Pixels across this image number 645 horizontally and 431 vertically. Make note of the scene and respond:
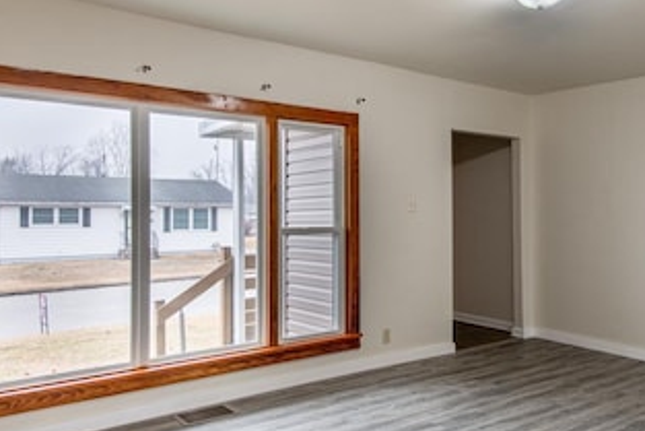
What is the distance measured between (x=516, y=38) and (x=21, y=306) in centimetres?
370

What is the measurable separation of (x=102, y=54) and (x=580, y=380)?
4229 mm

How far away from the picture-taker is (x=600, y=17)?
11.9 ft

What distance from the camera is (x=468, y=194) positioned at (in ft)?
23.2

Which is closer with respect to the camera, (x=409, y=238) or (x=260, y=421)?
(x=260, y=421)

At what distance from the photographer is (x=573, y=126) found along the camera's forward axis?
5.75m

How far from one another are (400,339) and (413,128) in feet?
6.28

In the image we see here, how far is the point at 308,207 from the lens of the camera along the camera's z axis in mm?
4863

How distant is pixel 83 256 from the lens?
396 centimetres

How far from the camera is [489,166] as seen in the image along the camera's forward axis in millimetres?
6721

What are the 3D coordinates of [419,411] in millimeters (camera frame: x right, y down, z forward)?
(678, 1325, 3983)

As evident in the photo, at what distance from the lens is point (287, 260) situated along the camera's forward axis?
185 inches

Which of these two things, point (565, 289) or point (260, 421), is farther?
point (565, 289)

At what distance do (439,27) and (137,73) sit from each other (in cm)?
205

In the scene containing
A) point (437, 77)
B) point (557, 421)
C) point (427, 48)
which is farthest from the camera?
point (437, 77)

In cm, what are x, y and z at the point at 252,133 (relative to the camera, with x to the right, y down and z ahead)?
(-50, -63, 457)

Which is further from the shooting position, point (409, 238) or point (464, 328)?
point (464, 328)

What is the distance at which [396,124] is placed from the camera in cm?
526

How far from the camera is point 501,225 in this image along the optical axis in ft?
21.5

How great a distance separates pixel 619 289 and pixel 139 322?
4230 mm

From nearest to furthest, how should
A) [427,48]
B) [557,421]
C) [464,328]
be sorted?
[557,421] → [427,48] → [464,328]

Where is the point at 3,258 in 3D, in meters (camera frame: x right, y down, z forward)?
(-1.82, 0.25, 3.70)

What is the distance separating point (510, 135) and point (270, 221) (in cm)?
290
